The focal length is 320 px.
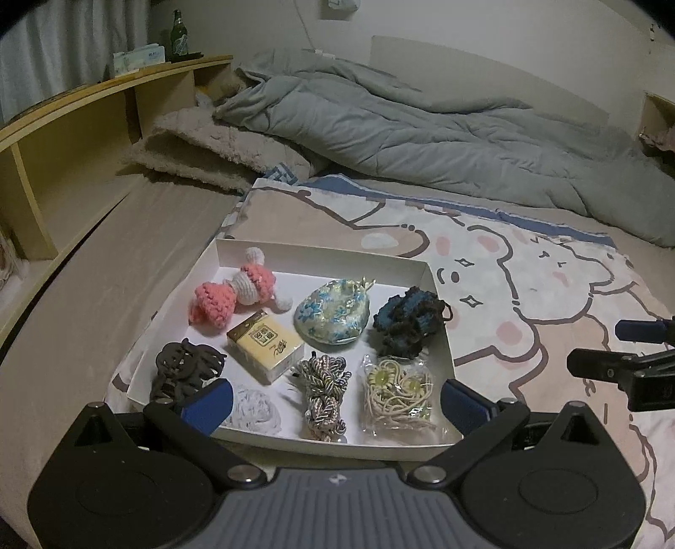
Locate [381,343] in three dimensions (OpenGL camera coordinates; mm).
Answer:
(52, -42, -371)

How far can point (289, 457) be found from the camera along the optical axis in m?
0.261

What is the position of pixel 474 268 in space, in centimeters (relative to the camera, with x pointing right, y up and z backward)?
(22.9, 6.6, -48.7)

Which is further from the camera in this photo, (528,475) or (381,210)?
(381,210)

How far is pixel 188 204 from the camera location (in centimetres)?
59.8

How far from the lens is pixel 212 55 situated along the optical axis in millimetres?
890

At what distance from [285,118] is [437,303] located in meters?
0.549

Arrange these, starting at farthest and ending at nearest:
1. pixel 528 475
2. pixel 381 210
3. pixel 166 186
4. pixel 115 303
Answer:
1. pixel 166 186
2. pixel 381 210
3. pixel 115 303
4. pixel 528 475

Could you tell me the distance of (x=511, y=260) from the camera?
513 mm

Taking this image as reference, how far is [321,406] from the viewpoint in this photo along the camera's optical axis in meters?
0.271

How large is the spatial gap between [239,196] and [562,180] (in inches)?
34.85

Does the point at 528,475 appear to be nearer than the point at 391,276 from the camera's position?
Yes

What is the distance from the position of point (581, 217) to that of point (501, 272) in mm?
551

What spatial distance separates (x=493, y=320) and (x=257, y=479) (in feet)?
1.378

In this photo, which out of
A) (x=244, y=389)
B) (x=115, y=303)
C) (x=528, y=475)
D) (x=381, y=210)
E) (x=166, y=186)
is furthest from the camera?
(x=166, y=186)

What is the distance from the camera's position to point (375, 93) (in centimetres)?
80.8

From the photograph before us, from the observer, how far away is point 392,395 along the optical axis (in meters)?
0.288

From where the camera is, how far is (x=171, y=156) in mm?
625

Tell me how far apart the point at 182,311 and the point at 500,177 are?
2.620 feet

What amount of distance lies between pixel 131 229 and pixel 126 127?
59.8cm

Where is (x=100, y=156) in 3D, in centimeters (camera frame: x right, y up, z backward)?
(-72.5, 46.5, -67.9)

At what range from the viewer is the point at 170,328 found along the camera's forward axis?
323mm
